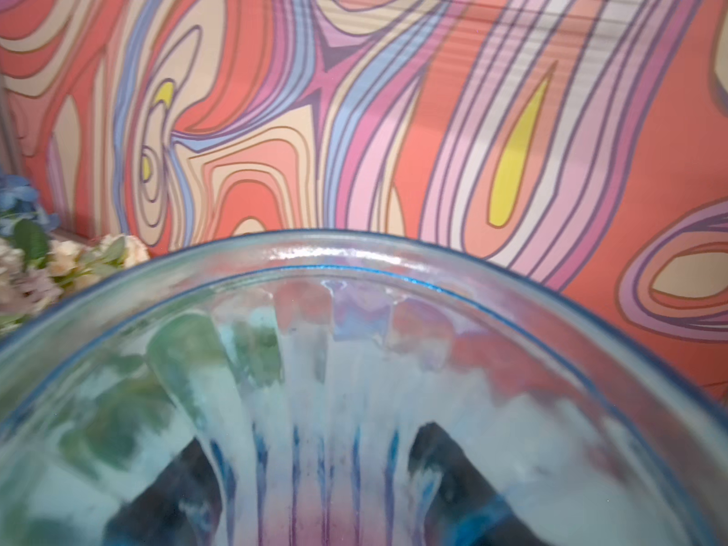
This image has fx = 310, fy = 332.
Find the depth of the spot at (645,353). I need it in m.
0.082 metres.
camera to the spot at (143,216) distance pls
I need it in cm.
44.4 centimetres.
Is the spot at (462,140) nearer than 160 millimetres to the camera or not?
No.
